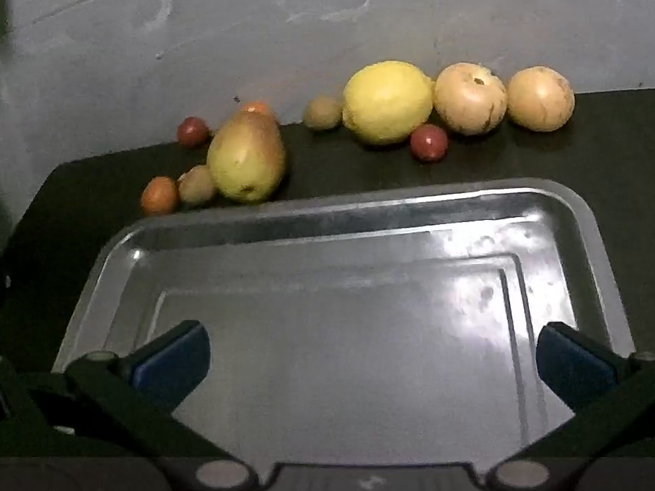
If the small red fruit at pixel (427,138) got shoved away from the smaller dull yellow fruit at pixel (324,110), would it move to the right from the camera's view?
yes

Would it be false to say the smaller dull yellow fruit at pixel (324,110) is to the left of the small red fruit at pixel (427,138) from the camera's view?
no

